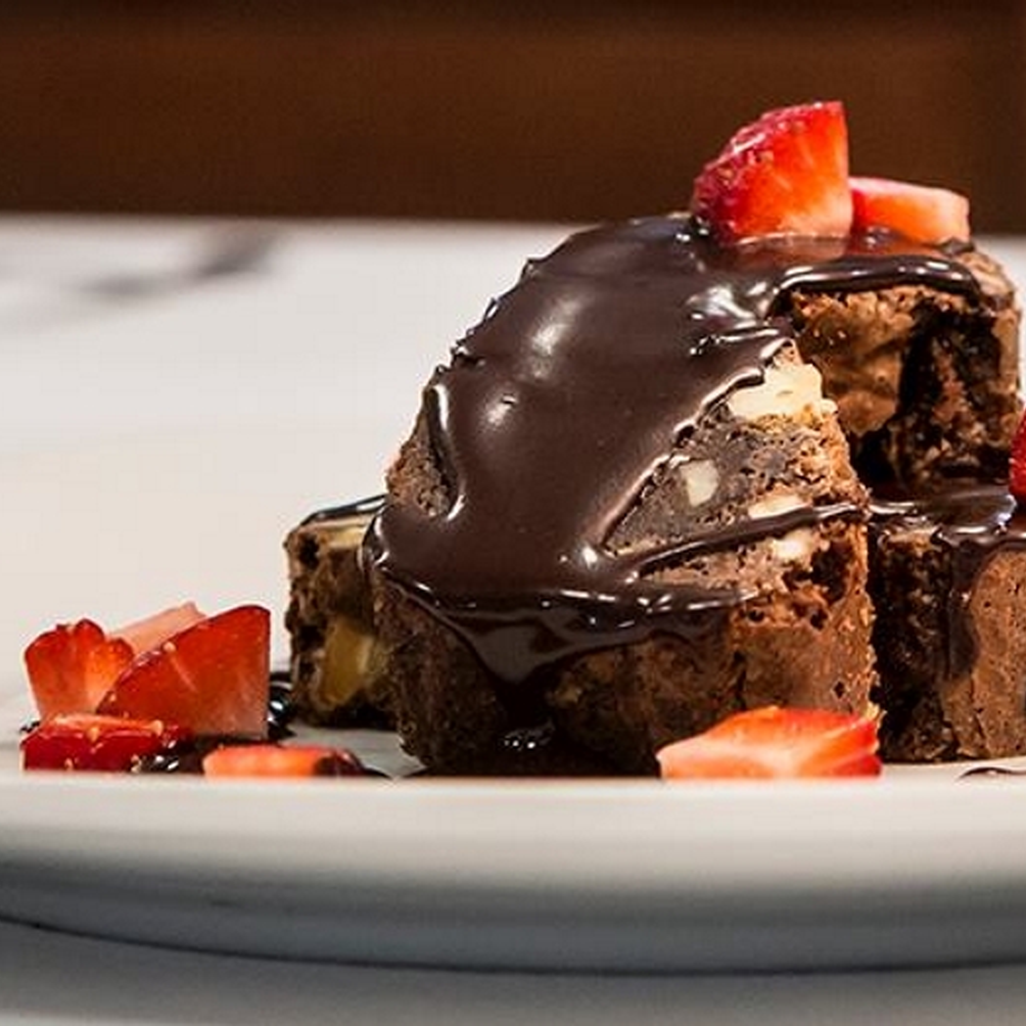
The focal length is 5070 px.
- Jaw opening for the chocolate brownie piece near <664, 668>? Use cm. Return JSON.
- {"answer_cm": 6.3}
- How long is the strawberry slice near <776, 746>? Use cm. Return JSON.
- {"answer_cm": 2.6}
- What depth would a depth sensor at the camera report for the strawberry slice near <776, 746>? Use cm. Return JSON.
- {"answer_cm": 57.8}
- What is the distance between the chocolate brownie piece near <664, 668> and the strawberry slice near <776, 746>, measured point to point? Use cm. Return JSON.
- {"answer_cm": 3.2}
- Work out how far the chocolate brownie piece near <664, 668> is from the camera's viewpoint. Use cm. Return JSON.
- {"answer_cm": 60.6}
